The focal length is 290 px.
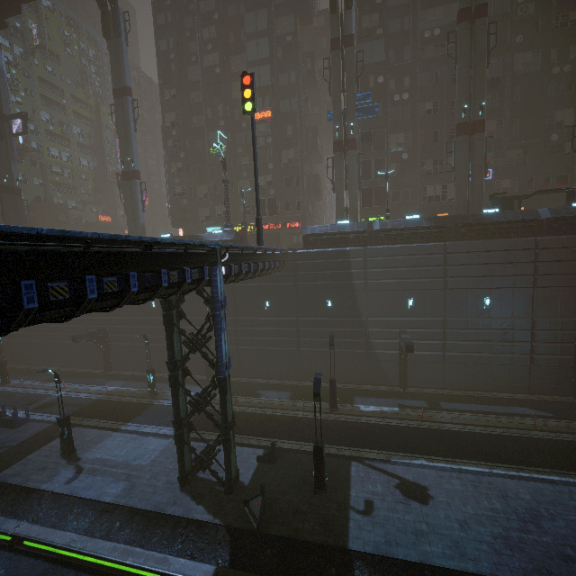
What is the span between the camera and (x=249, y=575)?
424 inches

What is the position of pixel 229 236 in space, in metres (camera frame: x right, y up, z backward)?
(-5.50, 4.90, -27.27)

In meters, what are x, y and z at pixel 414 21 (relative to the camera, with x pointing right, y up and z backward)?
(13.47, 28.43, -30.69)

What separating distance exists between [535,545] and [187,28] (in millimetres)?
54865

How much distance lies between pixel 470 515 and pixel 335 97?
103ft

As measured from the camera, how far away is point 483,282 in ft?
72.1

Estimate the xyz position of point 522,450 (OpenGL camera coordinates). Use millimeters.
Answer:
(13139, -9104, -16141)

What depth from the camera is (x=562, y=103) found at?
2850cm

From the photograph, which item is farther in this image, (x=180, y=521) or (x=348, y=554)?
(x=180, y=521)

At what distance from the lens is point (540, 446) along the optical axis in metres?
16.4

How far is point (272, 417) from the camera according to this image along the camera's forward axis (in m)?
20.8

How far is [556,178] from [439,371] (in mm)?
24112

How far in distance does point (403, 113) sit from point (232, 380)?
111 feet

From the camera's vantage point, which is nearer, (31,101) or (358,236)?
(358,236)

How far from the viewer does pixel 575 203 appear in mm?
21812

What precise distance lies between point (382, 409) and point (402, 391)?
3577 mm

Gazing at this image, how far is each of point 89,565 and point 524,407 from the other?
26.6m

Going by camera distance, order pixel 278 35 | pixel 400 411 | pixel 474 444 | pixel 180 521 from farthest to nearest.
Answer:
1. pixel 278 35
2. pixel 400 411
3. pixel 474 444
4. pixel 180 521

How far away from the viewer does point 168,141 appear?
37.7m

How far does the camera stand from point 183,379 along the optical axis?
1477cm

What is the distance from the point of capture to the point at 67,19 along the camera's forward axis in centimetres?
5656

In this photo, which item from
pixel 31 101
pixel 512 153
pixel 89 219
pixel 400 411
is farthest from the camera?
pixel 89 219

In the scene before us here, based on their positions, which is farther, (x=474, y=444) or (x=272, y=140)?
(x=272, y=140)
